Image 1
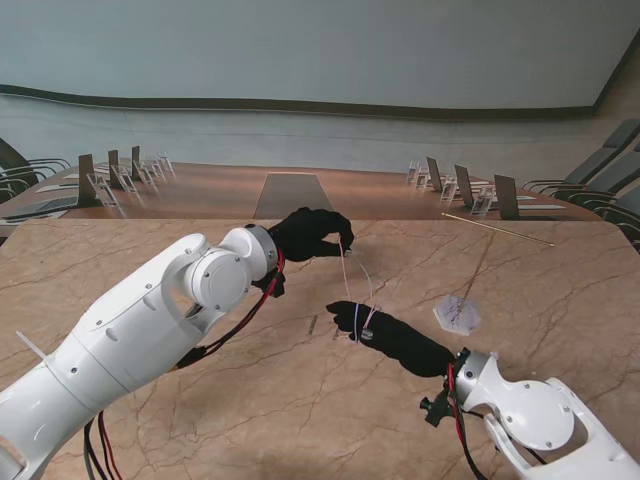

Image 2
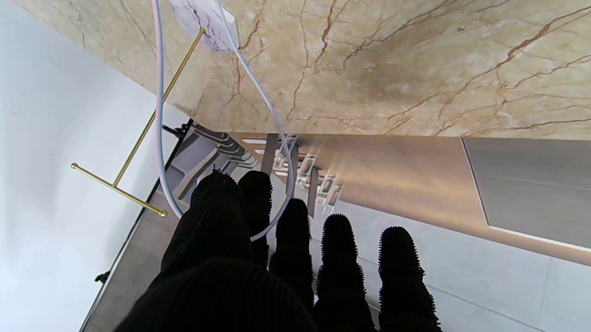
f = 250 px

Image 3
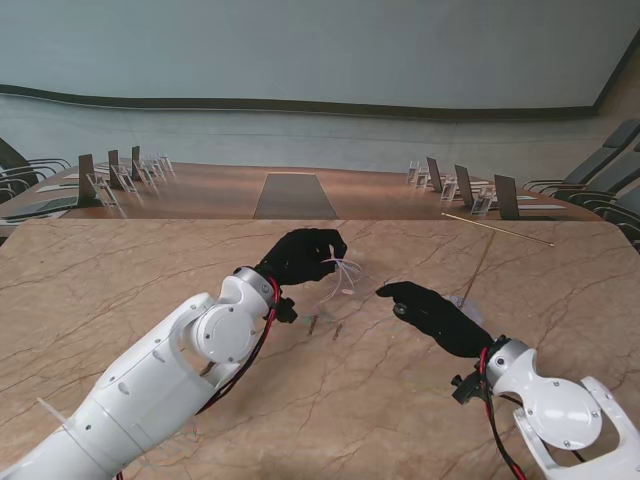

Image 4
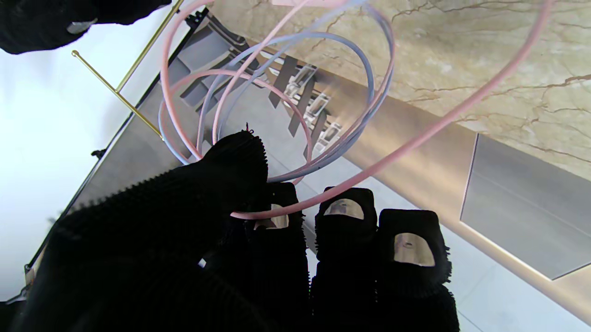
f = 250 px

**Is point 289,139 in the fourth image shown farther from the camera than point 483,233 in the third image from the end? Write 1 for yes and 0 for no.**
1

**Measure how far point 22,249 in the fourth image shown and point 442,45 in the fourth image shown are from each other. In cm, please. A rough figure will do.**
146

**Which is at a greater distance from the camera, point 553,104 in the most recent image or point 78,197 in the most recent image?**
point 78,197 in the most recent image

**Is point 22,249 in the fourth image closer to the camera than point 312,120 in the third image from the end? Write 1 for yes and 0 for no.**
0

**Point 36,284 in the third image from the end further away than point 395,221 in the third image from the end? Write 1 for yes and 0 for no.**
1

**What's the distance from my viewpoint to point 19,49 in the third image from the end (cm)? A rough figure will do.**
107

